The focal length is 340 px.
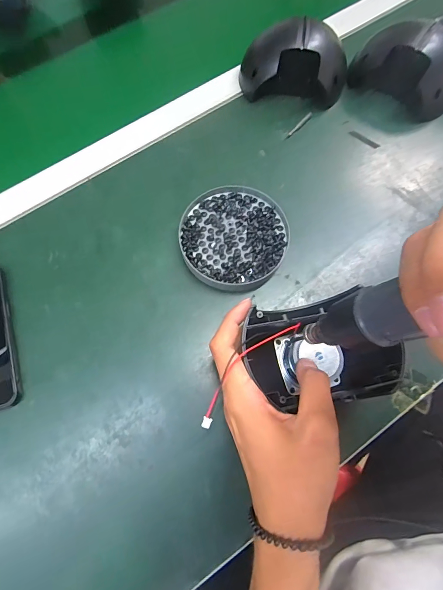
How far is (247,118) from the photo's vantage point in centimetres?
41.9

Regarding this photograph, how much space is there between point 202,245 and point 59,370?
0.189 m

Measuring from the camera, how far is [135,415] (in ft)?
1.025

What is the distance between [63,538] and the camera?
283mm

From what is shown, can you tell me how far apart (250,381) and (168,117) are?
1.132 feet

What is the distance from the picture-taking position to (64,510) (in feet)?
0.947

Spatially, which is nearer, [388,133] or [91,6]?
[388,133]

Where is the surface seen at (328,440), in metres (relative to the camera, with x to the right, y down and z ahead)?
(0.069, 0.094, 0.220)

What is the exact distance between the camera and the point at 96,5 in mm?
531

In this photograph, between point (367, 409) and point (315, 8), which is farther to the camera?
point (315, 8)

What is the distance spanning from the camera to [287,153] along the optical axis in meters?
0.405

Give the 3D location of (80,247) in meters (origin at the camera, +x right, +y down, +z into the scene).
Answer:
(-0.156, -0.052, 0.362)

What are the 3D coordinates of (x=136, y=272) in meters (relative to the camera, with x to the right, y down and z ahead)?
(-0.091, -0.024, 0.355)

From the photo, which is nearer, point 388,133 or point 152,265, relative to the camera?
point 152,265

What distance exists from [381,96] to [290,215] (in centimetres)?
22.0

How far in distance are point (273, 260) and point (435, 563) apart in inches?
13.58

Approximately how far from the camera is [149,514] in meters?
0.289

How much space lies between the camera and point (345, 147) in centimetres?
40.7

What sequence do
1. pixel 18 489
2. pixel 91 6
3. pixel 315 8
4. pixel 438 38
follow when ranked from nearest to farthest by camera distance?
pixel 18 489, pixel 438 38, pixel 91 6, pixel 315 8

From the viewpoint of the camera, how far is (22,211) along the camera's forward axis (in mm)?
376

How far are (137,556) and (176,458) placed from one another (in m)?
0.079

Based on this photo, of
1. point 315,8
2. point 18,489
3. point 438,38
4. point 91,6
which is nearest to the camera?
point 18,489

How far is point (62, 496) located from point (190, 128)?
41.5 centimetres
